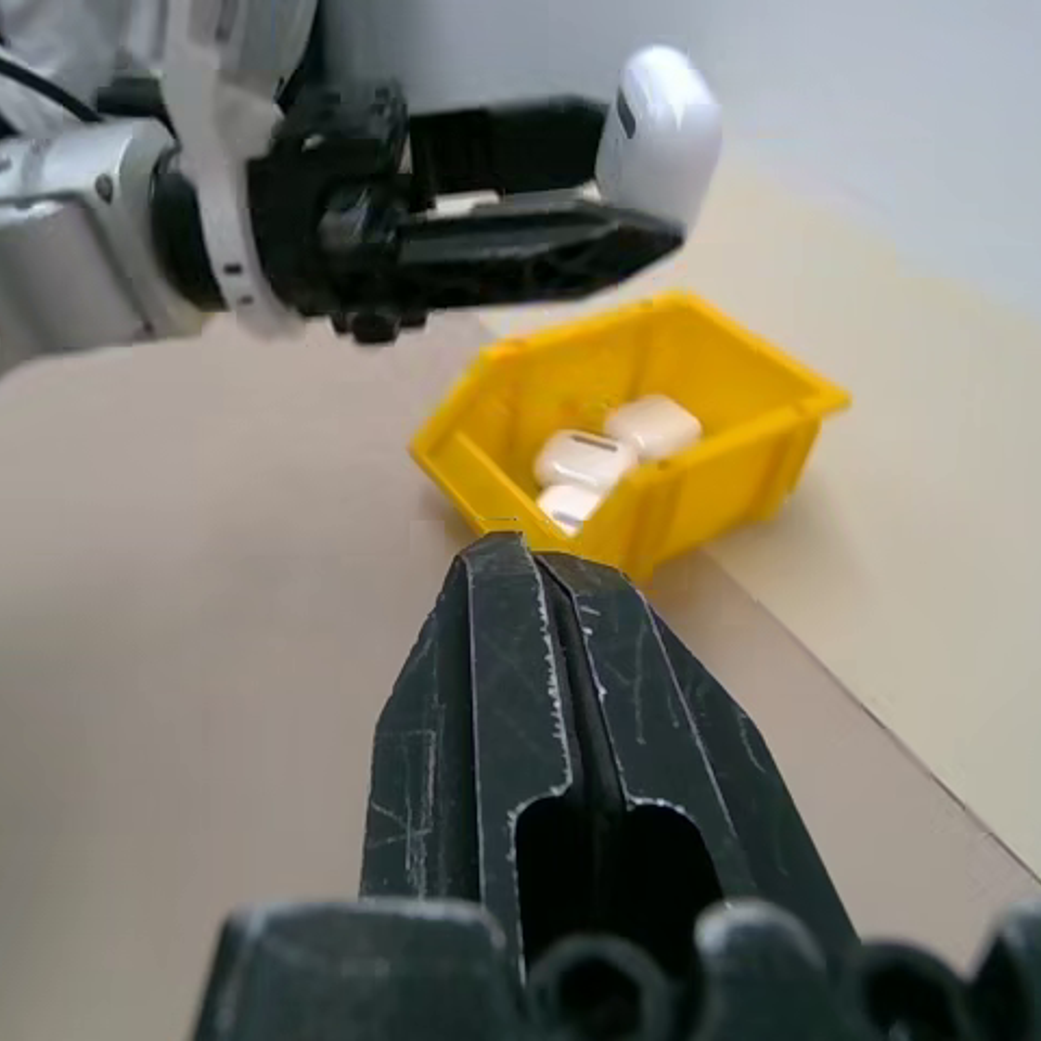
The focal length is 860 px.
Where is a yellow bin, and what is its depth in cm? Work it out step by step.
Location: (588, 352)
Endpoints: (488, 349), (752, 520)
Size in pixels = √((752 − 488)² + (520 − 349)²) = 315 px
True size ≈ 14.7 cm
Depth = focal length × true size ÷ size in pixels = 860 × 14.7 ÷ 315 = 40.1 cm
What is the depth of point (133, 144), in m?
0.232
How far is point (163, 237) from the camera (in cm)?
23.9
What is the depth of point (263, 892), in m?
0.270
